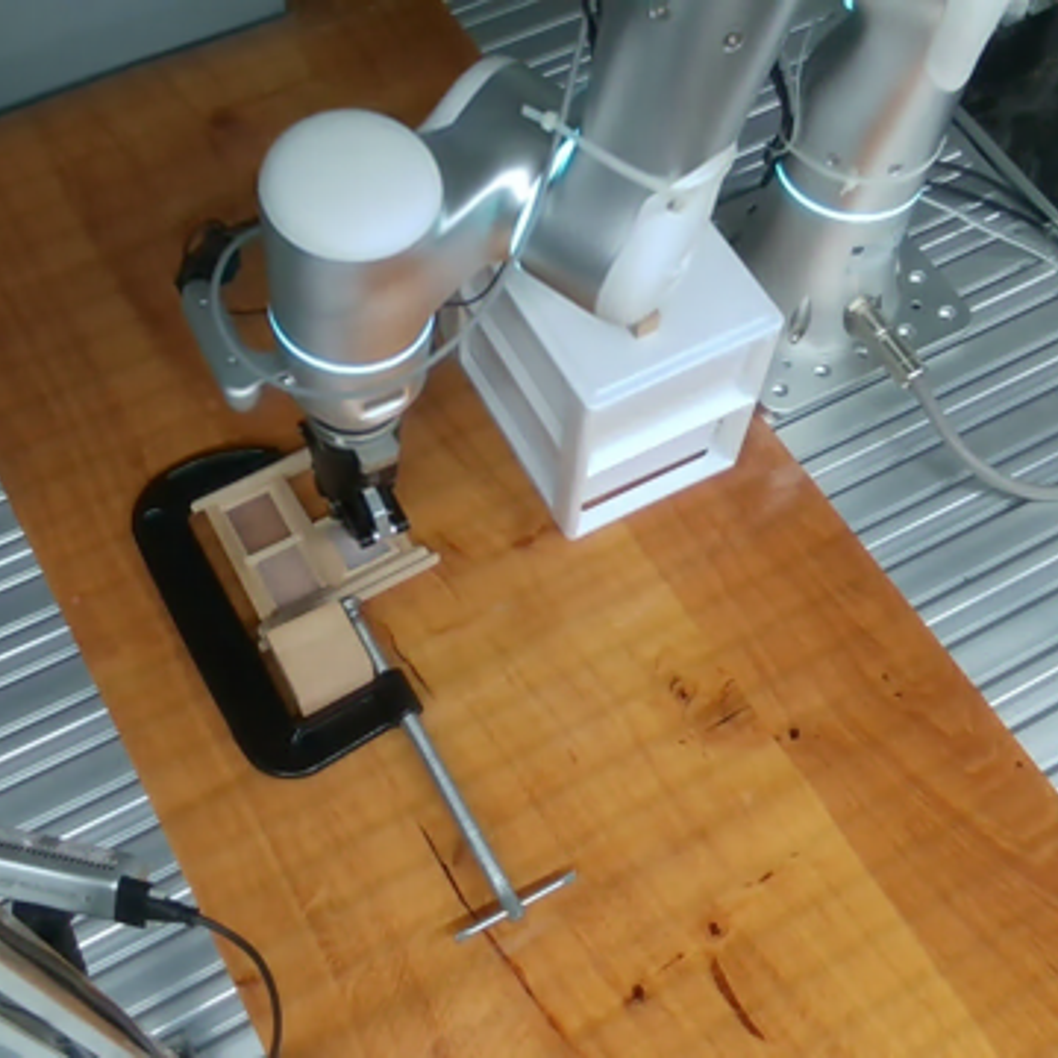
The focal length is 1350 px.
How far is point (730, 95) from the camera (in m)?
0.691
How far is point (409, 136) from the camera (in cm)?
68.0
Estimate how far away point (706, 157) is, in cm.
71.7
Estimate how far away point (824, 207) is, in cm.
108.4
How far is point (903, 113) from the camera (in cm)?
98.6
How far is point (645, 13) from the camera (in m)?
0.670
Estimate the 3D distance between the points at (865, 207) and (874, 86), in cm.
11.8
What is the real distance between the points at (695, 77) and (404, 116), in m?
0.148
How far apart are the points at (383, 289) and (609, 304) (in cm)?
13.2
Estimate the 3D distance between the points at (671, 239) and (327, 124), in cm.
19.7
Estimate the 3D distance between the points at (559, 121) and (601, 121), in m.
0.047
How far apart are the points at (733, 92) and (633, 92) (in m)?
0.051
